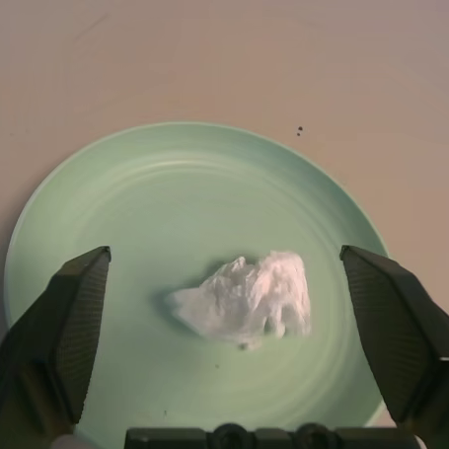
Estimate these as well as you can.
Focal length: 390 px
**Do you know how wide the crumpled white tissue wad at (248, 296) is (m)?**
The crumpled white tissue wad at (248, 296) has a width of 0.046m.

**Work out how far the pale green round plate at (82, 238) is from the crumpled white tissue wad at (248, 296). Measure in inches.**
The distance separating the pale green round plate at (82, 238) and the crumpled white tissue wad at (248, 296) is roughly 3.6in.

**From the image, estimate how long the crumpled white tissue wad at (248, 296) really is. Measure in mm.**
Physically, the crumpled white tissue wad at (248, 296) is about 71mm in length.

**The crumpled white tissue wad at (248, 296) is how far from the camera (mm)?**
Looking through the camera, the crumpled white tissue wad at (248, 296) is about 192mm away.

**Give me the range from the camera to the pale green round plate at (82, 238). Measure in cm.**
The distance between the lens and the pale green round plate at (82, 238) is 20.4cm.

